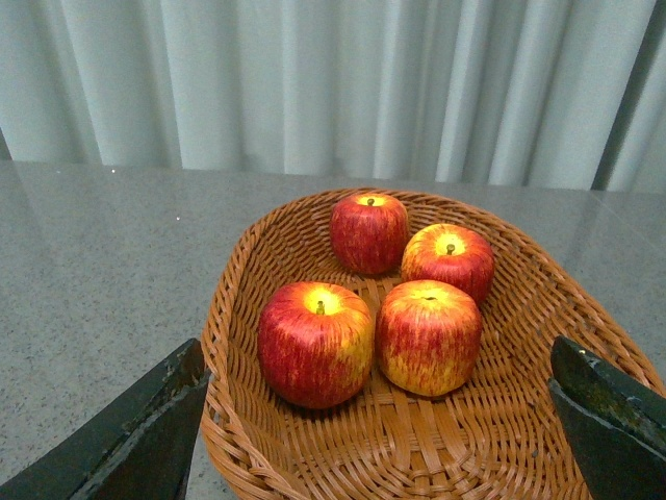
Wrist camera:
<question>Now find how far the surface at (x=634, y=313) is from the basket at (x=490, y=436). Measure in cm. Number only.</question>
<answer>22.7</answer>
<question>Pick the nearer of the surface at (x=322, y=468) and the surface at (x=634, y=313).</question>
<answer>surface at (x=322, y=468)</answer>
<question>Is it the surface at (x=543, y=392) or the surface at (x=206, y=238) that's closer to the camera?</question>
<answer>surface at (x=543, y=392)</answer>
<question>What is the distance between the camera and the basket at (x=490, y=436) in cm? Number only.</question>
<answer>23.8</answer>
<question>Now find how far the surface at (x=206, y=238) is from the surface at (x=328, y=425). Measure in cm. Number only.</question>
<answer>28.7</answer>
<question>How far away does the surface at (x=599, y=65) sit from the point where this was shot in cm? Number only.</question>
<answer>56.4</answer>
